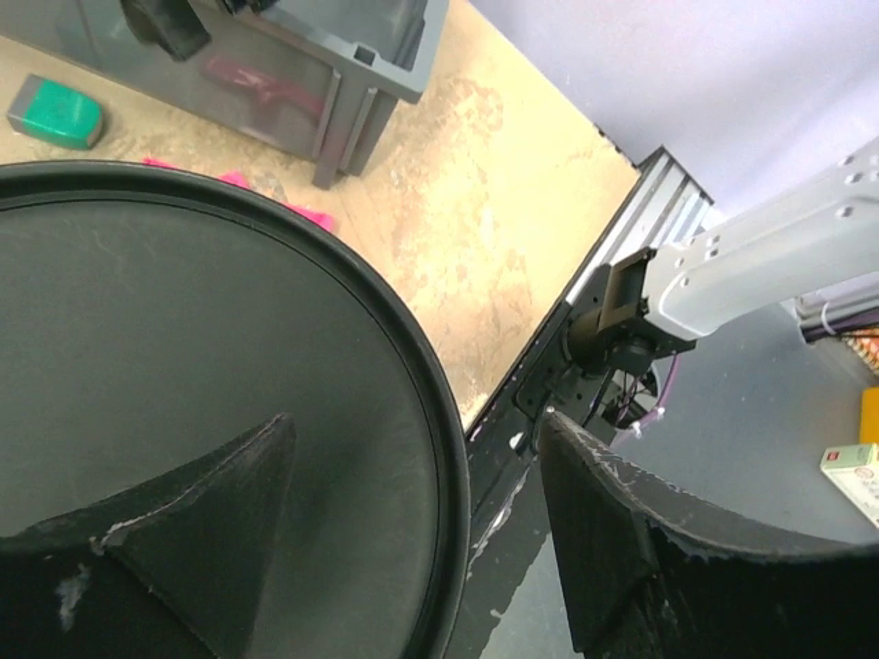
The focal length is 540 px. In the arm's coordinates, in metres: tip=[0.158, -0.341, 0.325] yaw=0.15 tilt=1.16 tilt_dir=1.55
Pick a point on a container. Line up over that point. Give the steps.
Container: pixel (166, 345)
Where the gripper would land: (364, 444)
Error right in the image ~ -0.072 m
Error up in the image ~ 0.032 m
Image right, in the arm's axes = (cos(yaw), sin(yaw)) = (cos(0.15), sin(0.15)) = (0.989, 0.149)
Image up, in the arm's axes = (-sin(yaw), cos(yaw)) = (-0.149, 0.989)
Move = error right * image right + error up * image up = -0.072 * (0.989, 0.149) + 0.032 * (-0.149, 0.989) = (-0.076, 0.021) m
New position = tip + move = (0.158, -0.341) + (-0.076, 0.021) = (0.082, -0.320) m
Length of the move = sqrt((-0.076)**2 + 0.021**2) = 0.079 m
Lined up before moving (within 0.02 m)? 0.079 >= 0.02, so no
